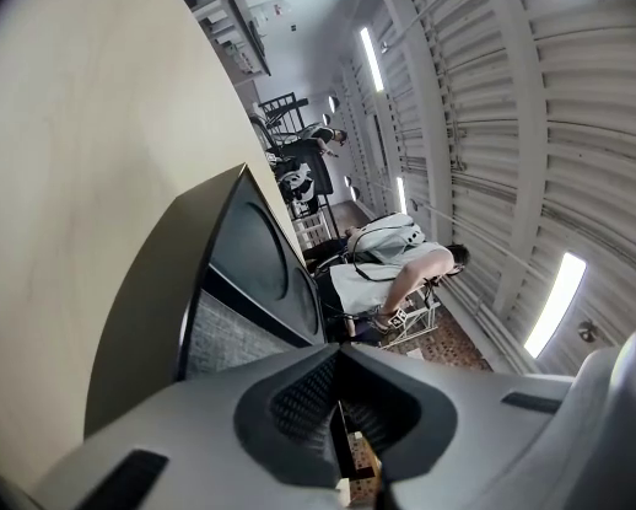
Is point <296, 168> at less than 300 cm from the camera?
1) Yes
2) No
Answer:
1
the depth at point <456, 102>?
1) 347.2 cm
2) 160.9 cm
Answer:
2
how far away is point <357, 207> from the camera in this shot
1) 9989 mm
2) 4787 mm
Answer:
2
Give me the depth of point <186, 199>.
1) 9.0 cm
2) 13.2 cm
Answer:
2
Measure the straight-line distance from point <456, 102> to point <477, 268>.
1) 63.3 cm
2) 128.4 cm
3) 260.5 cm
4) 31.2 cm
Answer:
3
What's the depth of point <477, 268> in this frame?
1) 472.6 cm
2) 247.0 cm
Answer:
2
